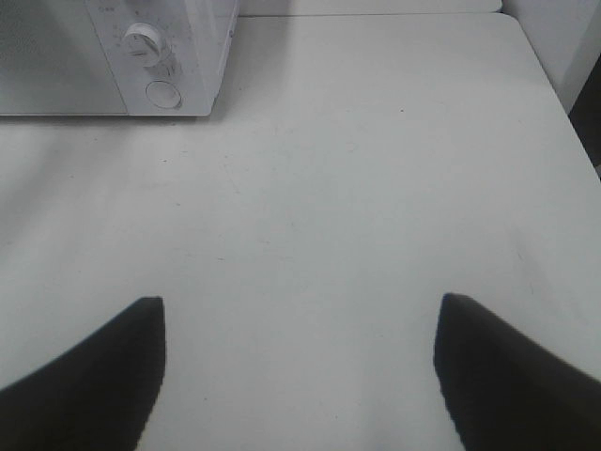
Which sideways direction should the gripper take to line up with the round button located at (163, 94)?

left

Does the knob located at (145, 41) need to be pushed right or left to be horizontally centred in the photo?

right

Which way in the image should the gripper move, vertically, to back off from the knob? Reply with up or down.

down

